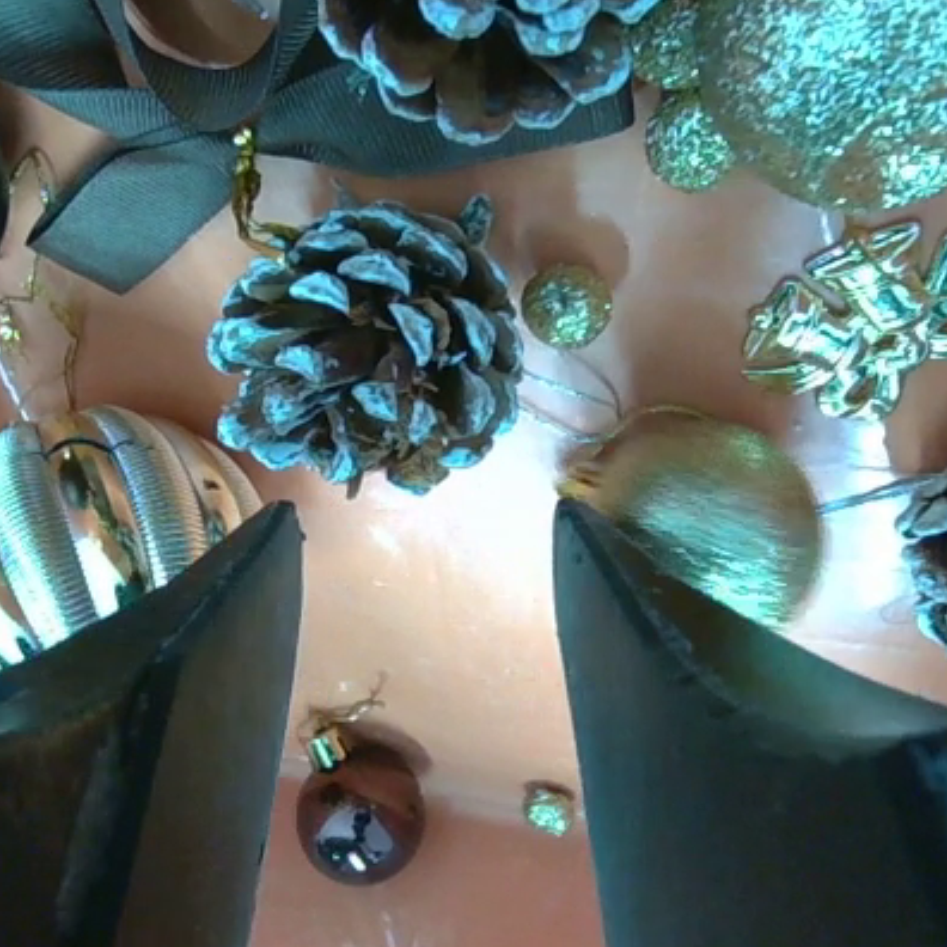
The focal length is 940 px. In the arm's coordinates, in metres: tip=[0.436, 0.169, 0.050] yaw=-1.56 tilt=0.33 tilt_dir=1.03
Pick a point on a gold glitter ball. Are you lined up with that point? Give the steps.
Gold glitter ball: at (570, 304)
Where the gripper would land: (472, 398)
Error right in the image: about 0.017 m
Error up in the image: about 0.031 m
Image right, in the arm's axes = (cos(yaw), sin(yaw)) = (cos(-1.56), sin(-1.56)) = (0.011, -1.000)
Image up, in the arm's axes = (-sin(yaw), cos(yaw)) = (1.000, 0.011)
Move = error right * image right + error up * image up = 0.017 * (0.011, -1.000) + 0.031 * (1.000, 0.011) = (0.031, -0.017) m
Goal = tip + move = (0.436, 0.169) + (0.031, -0.017) = (0.467, 0.152) m
Distance to move = sqrt(0.031^2 + (-0.017)^2) = 0.035 m
Lined up (within 0.02 m)? 0.035 >= 0.02, so no
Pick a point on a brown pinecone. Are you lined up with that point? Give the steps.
Brown pinecone: at (371, 345)
Where the gripper would land: (472, 398)
Error right in the image: about -0.006 m
Error up in the image: about 0.036 m
Image right, in the arm's axes = (cos(yaw), sin(yaw)) = (cos(-1.56), sin(-1.56)) = (0.011, -1.000)
Image up, in the arm's axes = (-sin(yaw), cos(yaw)) = (1.000, 0.011)
Move = error right * image right + error up * image up = -0.006 * (0.011, -1.000) + 0.036 * (1.000, 0.011) = (0.036, 0.006) m
Goal = tip + move = (0.436, 0.169) + (0.036, 0.006) = (0.472, 0.175) m
Distance to move = sqrt(0.036^2 + 0.006^2) = 0.036 m
Lined up (within 0.02 m)? 0.036 >= 0.02, so no
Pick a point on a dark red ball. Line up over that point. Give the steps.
Dark red ball: at (362, 807)
Where the gripper would land: (472, 398)
Error right in the image: about -0.025 m
Error up in the image: about -0.140 m
Image right, in the arm's axes = (cos(yaw), sin(yaw)) = (cos(-1.56), sin(-1.56)) = (0.011, -1.000)
Image up, in the arm's axes = (-sin(yaw), cos(yaw)) = (1.000, 0.011)
Move = error right * image right + error up * image up = -0.025 * (0.011, -1.000) + (-0.140) * (1.000, 0.011) = (-0.140, 0.023) m
Goal = tip + move = (0.436, 0.169) + (-0.140, 0.023) = (0.296, 0.192) m
Distance to move = sqrt((-0.140)^2 + 0.023^2) = 0.142 m
Lined up already (within 0.02 m)? 0.142 >= 0.02, so no
